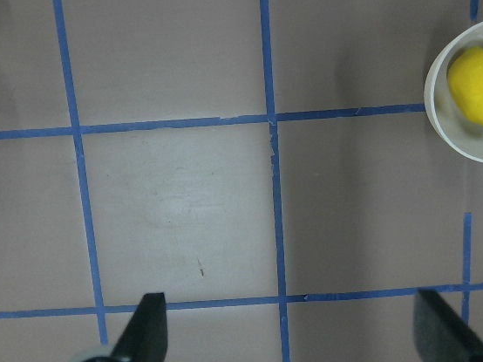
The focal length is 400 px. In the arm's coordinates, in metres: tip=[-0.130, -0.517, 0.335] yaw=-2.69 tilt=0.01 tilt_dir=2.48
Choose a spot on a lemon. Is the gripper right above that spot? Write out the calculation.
Lemon: at (481, 78)
Spot straight below the gripper: (266, 165)
Error right in the picture ~ 0.231 m
Error up in the picture ~ 0.099 m
Picture right, in the arm's axes = (cos(yaw), sin(yaw)) = (cos(-2.69), sin(-2.69)) = (-0.900, -0.436)
Picture up, in the arm's axes = (-sin(yaw), cos(yaw)) = (0.436, -0.900)
Move = error right * picture right + error up * picture up = 0.231 * (-0.900, -0.436) + 0.099 * (0.436, -0.900) = (-0.165, -0.190) m
Goal = tip + move = (-0.130, -0.517) + (-0.165, -0.190) = (-0.295, -0.707) m
Distance to move = sqrt((-0.165)**2 + (-0.190)**2) = 0.252 m
Lined up (within 0.02 m)? 0.252 >= 0.02, so no
